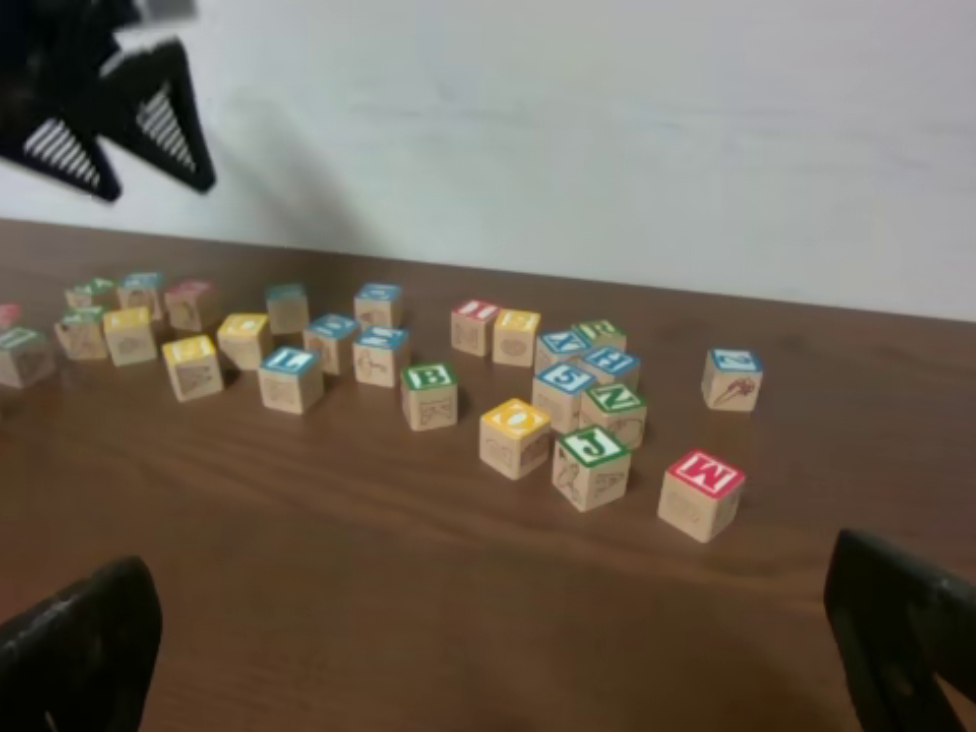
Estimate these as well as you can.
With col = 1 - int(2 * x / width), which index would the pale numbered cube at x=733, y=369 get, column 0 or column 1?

column 0

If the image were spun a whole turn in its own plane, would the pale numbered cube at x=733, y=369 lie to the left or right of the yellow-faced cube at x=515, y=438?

right

